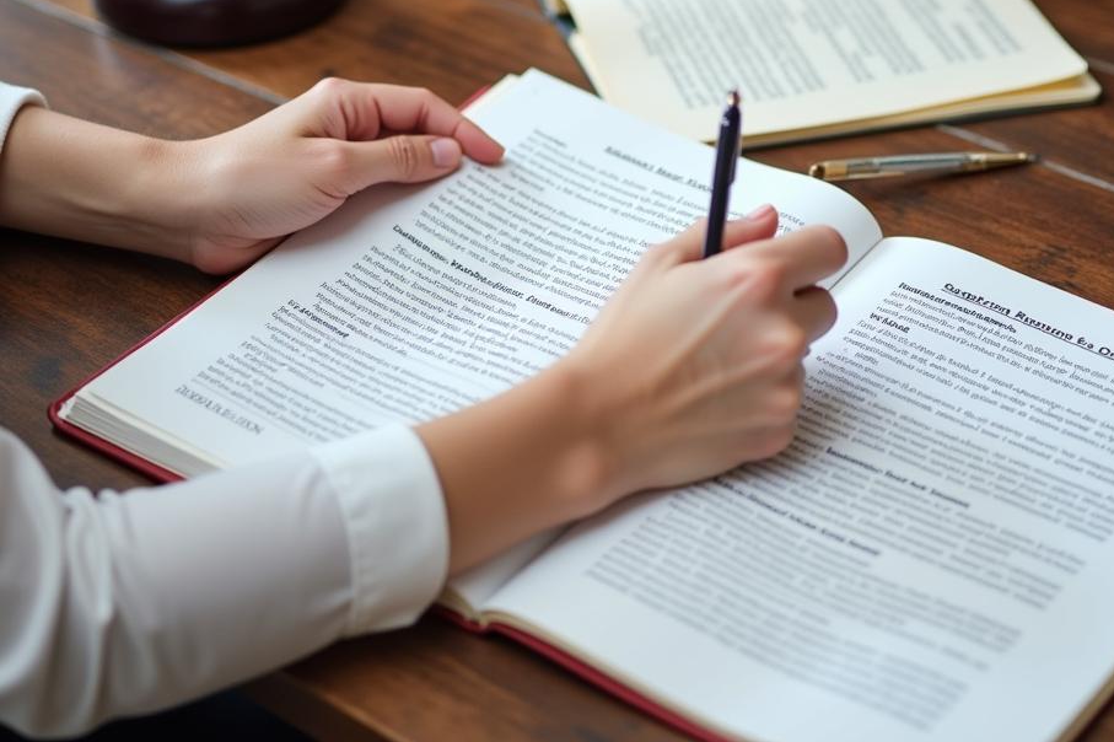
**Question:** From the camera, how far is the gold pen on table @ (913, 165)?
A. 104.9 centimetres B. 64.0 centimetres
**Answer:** A.

